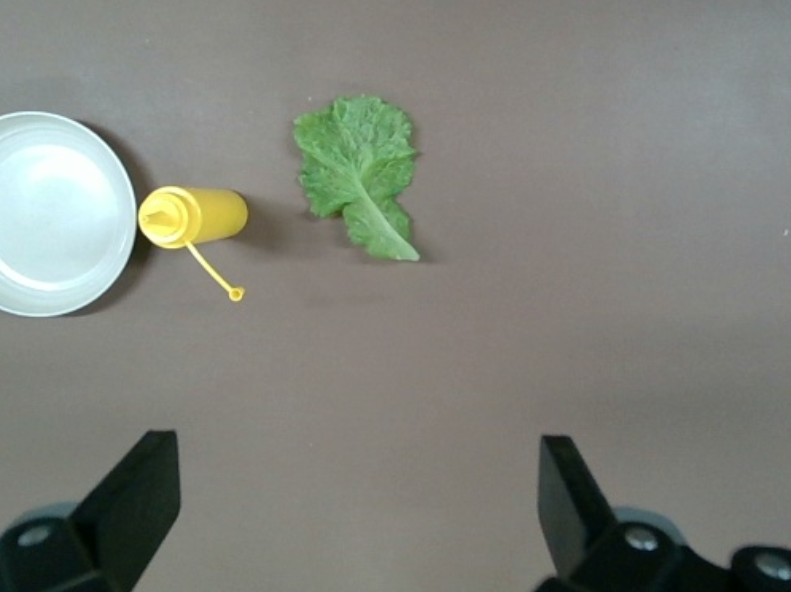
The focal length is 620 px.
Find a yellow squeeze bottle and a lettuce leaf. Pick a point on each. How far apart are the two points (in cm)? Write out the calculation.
Yellow squeeze bottle: at (180, 215), depth ≈ 41.6 cm
Lettuce leaf: at (357, 150), depth ≈ 58.2 cm
Difference across the image ≈ 12.4 cm
Depth difference = 58.2 − 41.6 = 16.6 cm
Total distance = √(difference across the image² + depth difference²) = √(12.4² + 16.6²) = 20.7 cm
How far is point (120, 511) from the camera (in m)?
0.118
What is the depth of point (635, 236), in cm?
59.8
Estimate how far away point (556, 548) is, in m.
0.130
